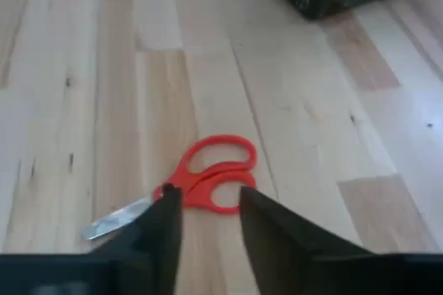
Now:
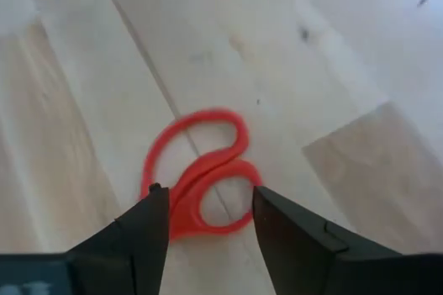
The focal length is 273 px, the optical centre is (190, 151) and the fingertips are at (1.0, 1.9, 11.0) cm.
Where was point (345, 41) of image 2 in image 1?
[377, 131]
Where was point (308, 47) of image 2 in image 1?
[353, 127]
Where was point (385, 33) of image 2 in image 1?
[403, 135]
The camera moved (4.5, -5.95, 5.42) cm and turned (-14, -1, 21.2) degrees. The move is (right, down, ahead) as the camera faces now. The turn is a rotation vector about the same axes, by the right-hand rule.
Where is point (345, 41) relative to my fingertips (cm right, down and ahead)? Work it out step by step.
Same point in image 1: (377, 131)
Lens distortion: small
Corrected for the turn = (377, 131) rotated by (14, 1, -21.2) degrees = (365, -14)
Disparity in y = -14 - 41 = -55 px
Pixels from centre = -14 - 151 = -165 px
Depth = (focal length * move down - pixels from centre * move ahead) / disparity = (273 * (-5.95) - (-165) * 5.42) / (-55) = (-1624.35 - (-894.3)) / (-55) = -730.05 / (-55) = 13.3 cm
Right of the camera = (x - centre x) * depth / focal length = (345 - 190) * 13.3 / 273 = 7.6 cm
Down from the camera = (y - centre y) * depth / focal length = (41 - 151) * 13.3 / 273 = -5.4 cm
Offset = (right, down, depth) - fingertips = (7.6, -5.4, 13.3) - (1.0, 1.9, 11.0) = (6.6, -7.3, 2.3) cm
Is that point where the fingertips would close? no
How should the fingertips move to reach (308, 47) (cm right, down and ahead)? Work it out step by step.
Same point in image 1: (353, 127)
Lens distortion: small
Corrected for the turn = (353, 127) rotated by (14, 1, -21.2) degrees = (339, -8)
Disparity in y = -8 - 47 = -55 px
Pixels from centre = -8 - 151 = -159 px
Depth = (focal length * move down - pixels from centre * move ahead) / disparity = (273 * (-5.95) - (-159) * 5.42) / (-55) = (-1624.35 - (-861.78)) / (-55) = -762.57 / (-55) = 13.9 cm
Right of the camera = (x - centre x) * depth / focal length = (308 - 190) * 13.9 / 273 = 6.0 cm
Down from the camera = (y - centre y) * depth / focal length = (47 - 151) * 13.9 / 273 = -5.3 cm
Offset = (right, down, depth) - fingertips = (6.0, -5.3, 13.9) - (1.0, 1.9, 11.0) = (5.0, -7.2, 2.9) cm
Is that point where the fingertips would close? no
